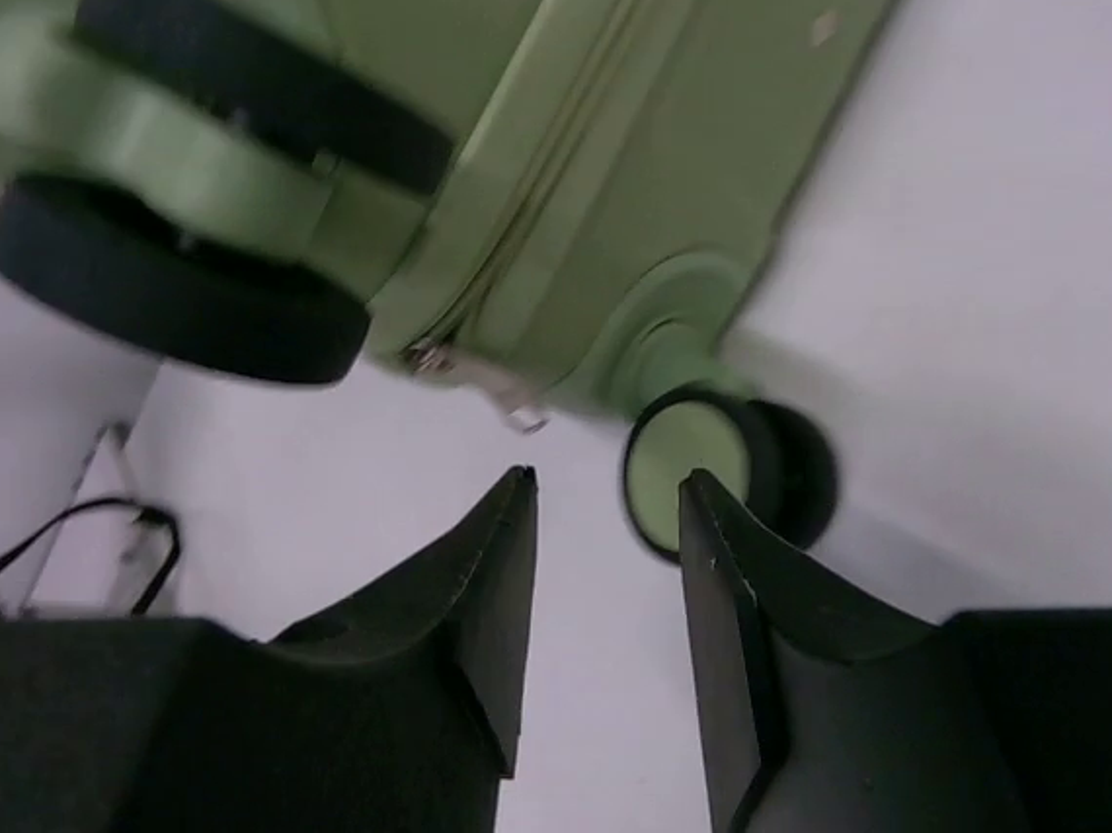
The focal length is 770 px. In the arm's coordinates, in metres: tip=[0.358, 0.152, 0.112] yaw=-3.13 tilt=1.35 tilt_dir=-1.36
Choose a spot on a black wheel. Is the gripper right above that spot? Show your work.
Black wheel: at (82, 246)
Spot straight below the gripper: (875, 564)
Error right in the picture ≈ -0.013 m
Error up in the picture ≈ 0.016 m
Picture right, in the arm's axes = (cos(yaw), sin(yaw)) = (cos(-3.13), sin(-3.13)) = (-1.000, -0.012)
Picture up, in the arm's axes = (-sin(yaw), cos(yaw)) = (0.012, -1.000)
Move = error right × picture right + error up × picture up = -0.013 × (-1.000, -0.012) + 0.016 × (0.012, -1.000) = (0.013, -0.016) m
Target = tip + move = (0.358, 0.152) + (0.013, -0.016) = (0.371, 0.136) m
Length of the move = √(0.013² + (-0.016)²) = 0.021 m
Lined up (within 0.02 m)? 0.021 ≥ 0.02, so no
